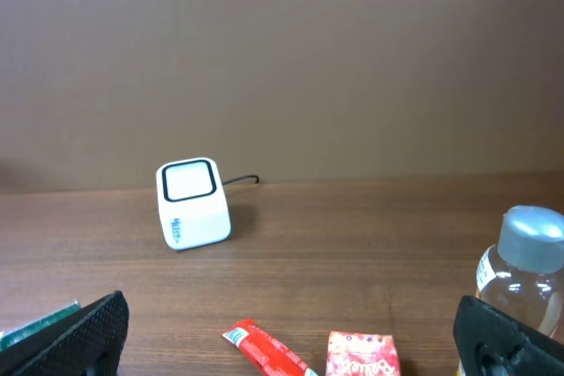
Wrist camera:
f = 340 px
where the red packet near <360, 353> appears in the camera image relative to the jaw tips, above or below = below
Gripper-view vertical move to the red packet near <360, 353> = down
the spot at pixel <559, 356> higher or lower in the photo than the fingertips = lower
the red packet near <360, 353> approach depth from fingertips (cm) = 11.6
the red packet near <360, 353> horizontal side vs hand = right
